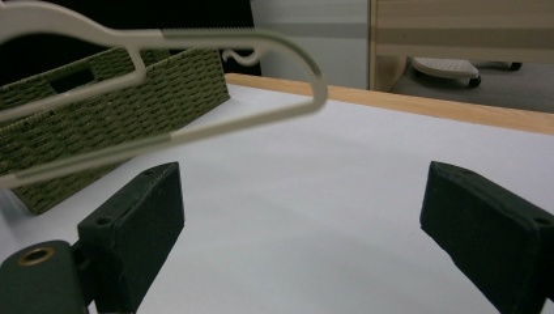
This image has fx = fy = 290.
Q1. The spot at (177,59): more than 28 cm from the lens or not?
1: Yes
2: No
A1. 1

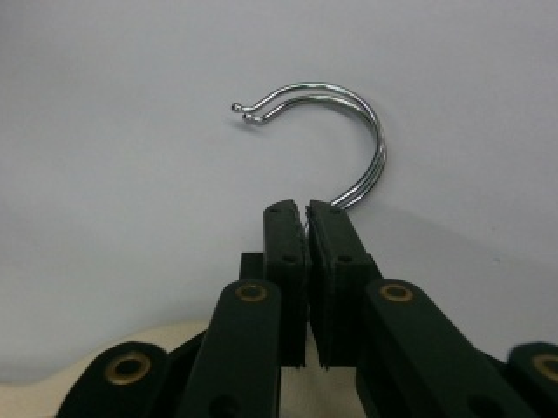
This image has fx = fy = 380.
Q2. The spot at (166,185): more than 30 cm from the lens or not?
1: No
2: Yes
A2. 1

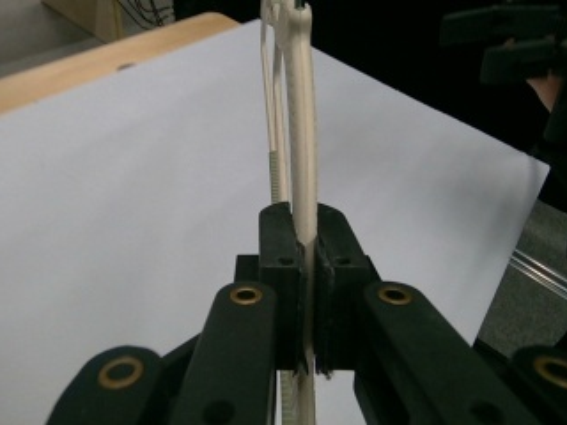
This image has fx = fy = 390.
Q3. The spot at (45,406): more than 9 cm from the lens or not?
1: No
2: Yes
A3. 2

